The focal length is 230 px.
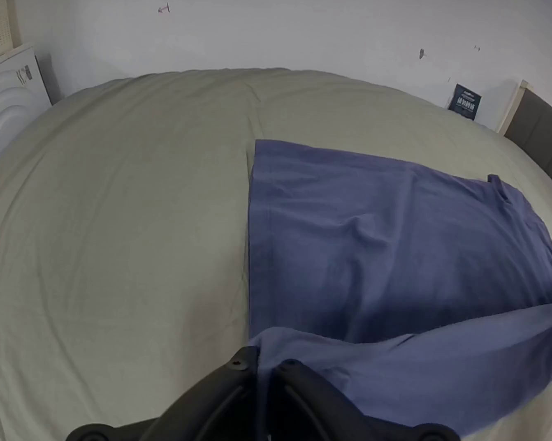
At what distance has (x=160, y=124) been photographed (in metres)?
0.364

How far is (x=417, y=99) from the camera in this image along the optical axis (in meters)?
0.705

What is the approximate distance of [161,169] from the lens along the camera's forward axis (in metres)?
0.276

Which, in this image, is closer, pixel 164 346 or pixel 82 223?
pixel 164 346

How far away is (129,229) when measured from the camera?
21.0cm

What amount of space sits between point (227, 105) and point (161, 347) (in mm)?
429

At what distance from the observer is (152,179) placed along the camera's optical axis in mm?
261

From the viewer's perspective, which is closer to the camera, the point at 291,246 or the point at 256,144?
the point at 291,246

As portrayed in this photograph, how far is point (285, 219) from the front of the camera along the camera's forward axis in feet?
0.729

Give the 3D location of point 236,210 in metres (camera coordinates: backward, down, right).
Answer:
(-0.236, -0.010, -0.040)

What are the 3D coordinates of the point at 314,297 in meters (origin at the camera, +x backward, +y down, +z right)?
(-0.175, 0.060, 0.030)

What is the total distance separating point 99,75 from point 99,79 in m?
0.025

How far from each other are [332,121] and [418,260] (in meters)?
0.304

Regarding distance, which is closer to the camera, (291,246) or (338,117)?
(291,246)

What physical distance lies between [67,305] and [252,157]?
272 mm

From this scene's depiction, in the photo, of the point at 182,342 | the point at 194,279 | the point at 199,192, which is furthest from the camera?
the point at 199,192

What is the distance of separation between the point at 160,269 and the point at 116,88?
76.6cm

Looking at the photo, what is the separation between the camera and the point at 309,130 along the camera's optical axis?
1.201 feet

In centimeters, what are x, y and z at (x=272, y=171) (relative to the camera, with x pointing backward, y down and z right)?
(-27.0, -5.8, -0.4)

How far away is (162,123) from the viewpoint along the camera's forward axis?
369mm

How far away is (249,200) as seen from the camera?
241 mm

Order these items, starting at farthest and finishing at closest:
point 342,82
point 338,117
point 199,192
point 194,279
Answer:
point 342,82, point 338,117, point 199,192, point 194,279

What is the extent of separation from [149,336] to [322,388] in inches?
5.55
